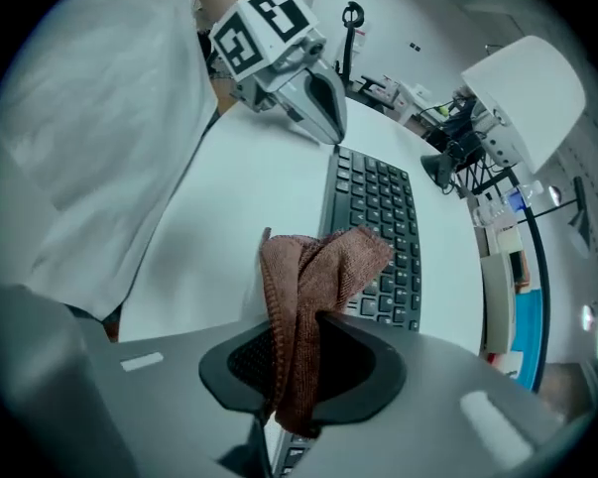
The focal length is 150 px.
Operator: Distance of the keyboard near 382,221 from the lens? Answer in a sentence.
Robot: I'd estimate 156 mm.
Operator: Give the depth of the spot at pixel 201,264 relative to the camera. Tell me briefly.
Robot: Roughly 127 mm.
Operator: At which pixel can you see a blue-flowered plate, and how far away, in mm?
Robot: This photo doesn't show any blue-flowered plate.
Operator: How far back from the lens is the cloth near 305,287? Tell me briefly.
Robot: Estimated at 106 mm.
